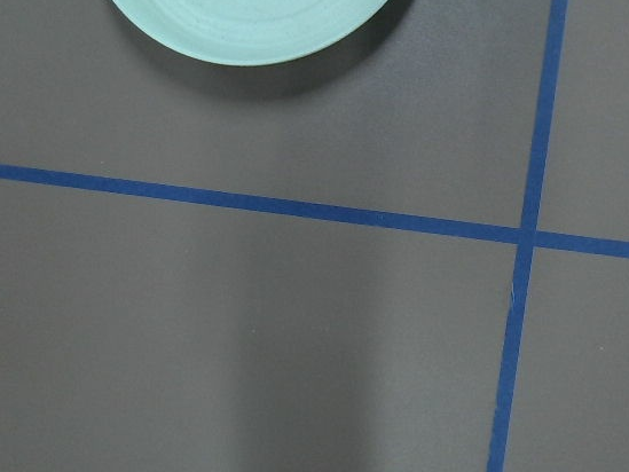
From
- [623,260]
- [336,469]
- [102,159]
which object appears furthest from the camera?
[102,159]

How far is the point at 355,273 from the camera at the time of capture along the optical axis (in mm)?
351

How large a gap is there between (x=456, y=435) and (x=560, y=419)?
0.067m

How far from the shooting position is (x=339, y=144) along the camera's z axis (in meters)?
0.352

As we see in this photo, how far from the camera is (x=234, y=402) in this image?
14.26 inches

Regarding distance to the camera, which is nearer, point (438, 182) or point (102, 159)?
point (438, 182)

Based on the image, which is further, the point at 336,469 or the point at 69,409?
the point at 69,409

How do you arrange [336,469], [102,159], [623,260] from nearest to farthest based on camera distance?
[623,260] < [336,469] < [102,159]

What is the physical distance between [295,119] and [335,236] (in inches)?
3.27

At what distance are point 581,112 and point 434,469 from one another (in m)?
0.249

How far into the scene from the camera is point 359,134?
1.149 ft

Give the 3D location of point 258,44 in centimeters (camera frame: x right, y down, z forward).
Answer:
(-3.6, -12.4, 34.4)

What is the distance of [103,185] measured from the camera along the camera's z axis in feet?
1.233

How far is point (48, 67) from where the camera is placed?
381 mm

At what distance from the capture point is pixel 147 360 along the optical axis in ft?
1.217

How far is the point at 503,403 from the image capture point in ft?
1.106

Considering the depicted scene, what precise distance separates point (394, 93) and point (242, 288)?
165mm

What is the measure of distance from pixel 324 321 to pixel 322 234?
0.192 feet

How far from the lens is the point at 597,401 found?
329mm

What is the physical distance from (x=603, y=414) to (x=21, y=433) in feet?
1.309

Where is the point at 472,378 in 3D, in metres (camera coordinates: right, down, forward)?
(0.103, 0.093, 0.340)

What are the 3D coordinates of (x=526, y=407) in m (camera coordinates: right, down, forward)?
(0.136, 0.110, 0.335)

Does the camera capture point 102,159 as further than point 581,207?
Yes
